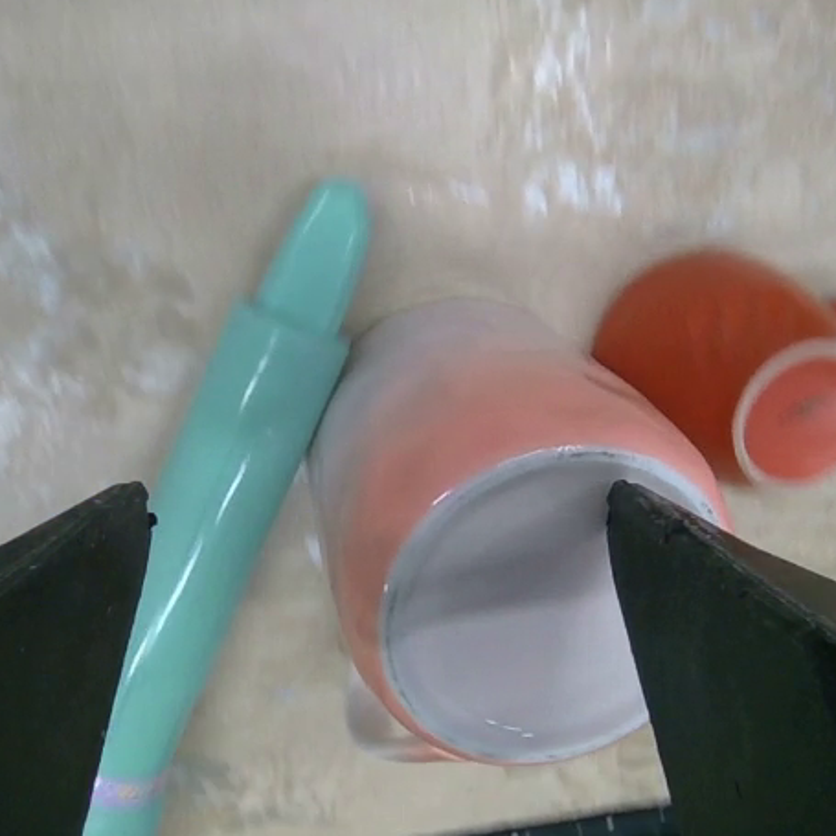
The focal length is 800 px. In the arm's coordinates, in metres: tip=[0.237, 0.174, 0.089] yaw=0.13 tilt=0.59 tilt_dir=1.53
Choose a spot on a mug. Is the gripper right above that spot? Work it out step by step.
Mug: at (484, 430)
Spot straight below the gripper: (371, 547)
Offset right in the picture: about 0.020 m
Offset up in the picture: about 0.022 m
Picture right, in the arm's axes = (cos(yaw), sin(yaw)) = (cos(0.13), sin(0.13)) = (0.992, 0.130)
Picture up, in the arm's axes = (-sin(yaw), cos(yaw)) = (-0.130, 0.992)
Move = offset right * picture right + offset up * picture up = 0.020 * (0.992, 0.130) + 0.022 * (-0.130, 0.992) = (0.017, 0.024) m
Target = tip + move = (0.237, 0.174) + (0.017, 0.024) = (0.254, 0.198) m
Length of the move = sqrt(0.017^2 + 0.024^2) = 0.029 m
Lined up (within 0.02 m)? 0.029 >= 0.02, so no
